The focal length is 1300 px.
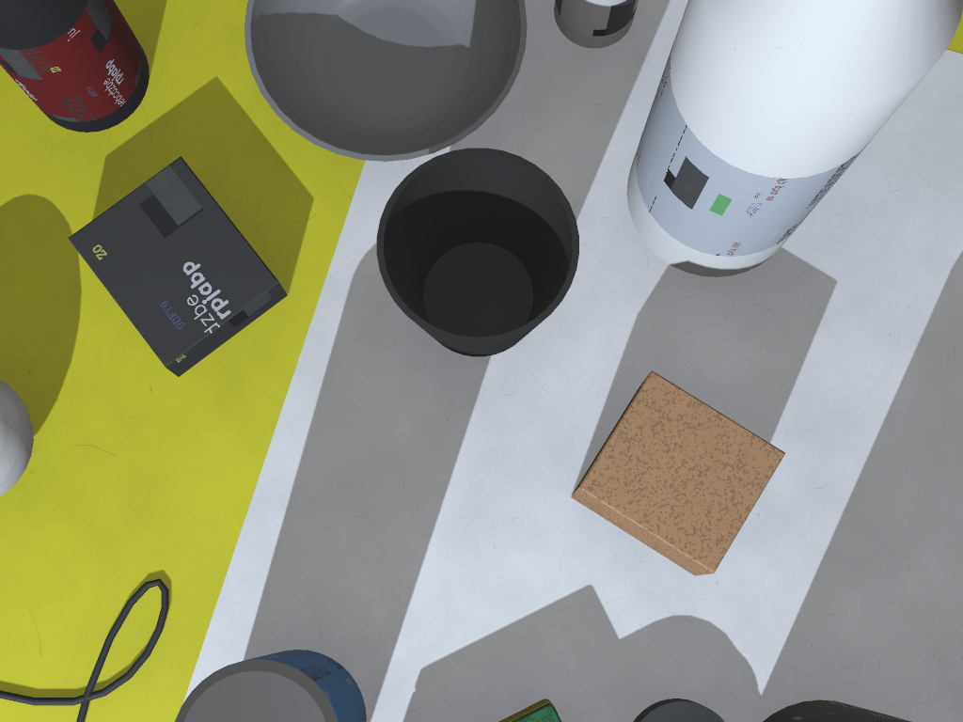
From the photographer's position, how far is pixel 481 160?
1.875 ft

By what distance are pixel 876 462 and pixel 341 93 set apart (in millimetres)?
327

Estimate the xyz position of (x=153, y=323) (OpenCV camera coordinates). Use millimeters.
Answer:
(-157, -18, 624)

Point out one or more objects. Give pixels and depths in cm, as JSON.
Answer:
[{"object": "bowl", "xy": [385, 70], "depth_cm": 67.3}, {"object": "box", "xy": [678, 476], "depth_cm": 58.5}]

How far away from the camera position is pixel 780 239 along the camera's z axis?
0.609 meters

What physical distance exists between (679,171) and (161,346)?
25.8 cm

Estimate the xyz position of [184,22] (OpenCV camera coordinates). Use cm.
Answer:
(-15.6, -17.8, 68.3)

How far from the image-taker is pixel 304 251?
66.0 centimetres

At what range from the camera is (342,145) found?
642 millimetres

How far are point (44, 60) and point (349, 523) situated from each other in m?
0.257

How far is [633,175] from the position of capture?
0.637m

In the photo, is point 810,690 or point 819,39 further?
point 810,690

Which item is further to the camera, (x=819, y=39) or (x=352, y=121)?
(x=352, y=121)

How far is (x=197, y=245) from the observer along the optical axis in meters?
0.631

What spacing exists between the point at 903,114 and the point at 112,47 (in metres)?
0.398

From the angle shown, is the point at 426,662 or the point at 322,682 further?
the point at 426,662

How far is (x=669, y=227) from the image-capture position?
61.3 cm

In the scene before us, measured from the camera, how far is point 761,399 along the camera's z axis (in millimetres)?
646
